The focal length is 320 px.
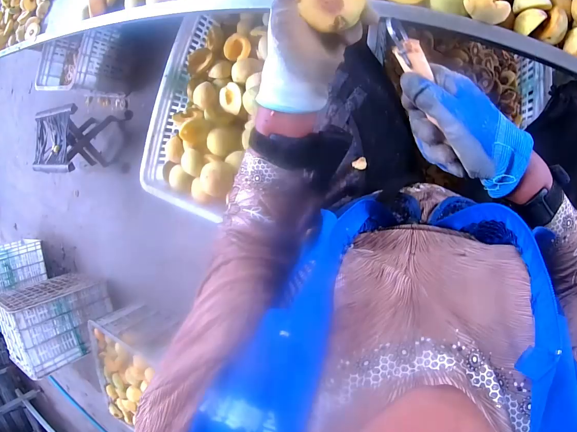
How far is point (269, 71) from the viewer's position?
0.273 metres

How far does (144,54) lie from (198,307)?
3.441ft

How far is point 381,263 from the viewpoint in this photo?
0.813ft

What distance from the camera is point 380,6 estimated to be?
1.074ft

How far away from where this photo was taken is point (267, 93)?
283mm

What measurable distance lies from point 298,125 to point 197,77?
0.490 m

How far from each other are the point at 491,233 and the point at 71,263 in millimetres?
1799

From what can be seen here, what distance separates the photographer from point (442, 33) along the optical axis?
56.1 cm

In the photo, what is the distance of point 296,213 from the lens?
35.0cm

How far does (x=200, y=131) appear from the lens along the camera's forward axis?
0.627m

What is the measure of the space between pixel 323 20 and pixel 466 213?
219 millimetres

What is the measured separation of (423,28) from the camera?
1.890ft

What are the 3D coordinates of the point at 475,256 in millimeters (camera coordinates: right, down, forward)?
(158, 37, 235)

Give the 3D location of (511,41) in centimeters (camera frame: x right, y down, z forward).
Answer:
(28.6, -22.6, 28.8)

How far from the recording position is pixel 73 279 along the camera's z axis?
128.9cm

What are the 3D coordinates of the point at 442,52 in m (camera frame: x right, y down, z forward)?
(0.329, -0.355, 0.561)
